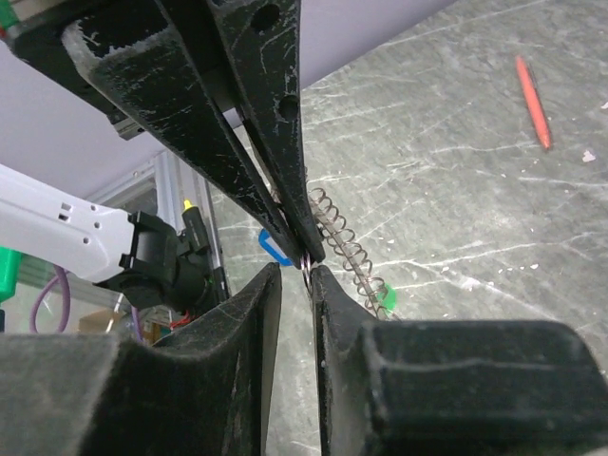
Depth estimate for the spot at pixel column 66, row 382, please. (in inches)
1.2
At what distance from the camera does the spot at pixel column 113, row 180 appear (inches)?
26.9
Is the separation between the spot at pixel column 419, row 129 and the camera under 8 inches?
no
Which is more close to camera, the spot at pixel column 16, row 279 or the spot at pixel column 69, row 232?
spot at pixel column 69, row 232
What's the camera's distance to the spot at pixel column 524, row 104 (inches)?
17.4
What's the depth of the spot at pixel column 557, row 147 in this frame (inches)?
15.9
